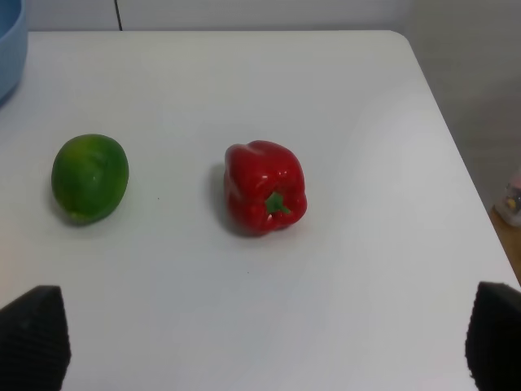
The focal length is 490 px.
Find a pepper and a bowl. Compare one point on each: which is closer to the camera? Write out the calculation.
Pepper: pixel (264, 187), depth ≈ 41.4 cm
Bowl: pixel (13, 28), depth ≈ 45.7 cm
Compare the depths: 41.4 < 45.7
Closer to the camera: pepper
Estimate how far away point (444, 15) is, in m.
0.675
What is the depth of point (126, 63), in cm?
59.6
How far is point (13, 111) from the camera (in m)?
0.532
